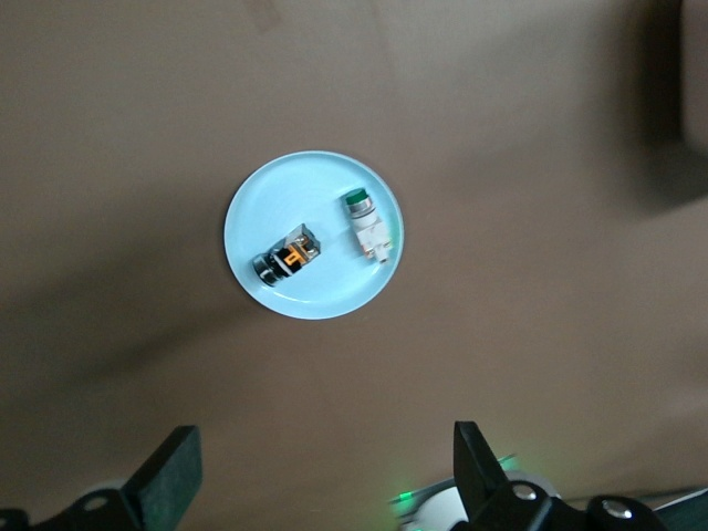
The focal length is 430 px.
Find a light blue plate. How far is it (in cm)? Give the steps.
Pixel: (299, 188)
Endpoints: (225, 235), (403, 235)
Size in the image = 403 - 225 = 178 px
Real size: about 18.6 cm
Depth = focal length * real size / size in the image = 430 * 18.6 / 178 = 44.9 cm
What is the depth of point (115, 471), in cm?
55.2
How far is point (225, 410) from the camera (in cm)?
53.7
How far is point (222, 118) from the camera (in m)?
0.406
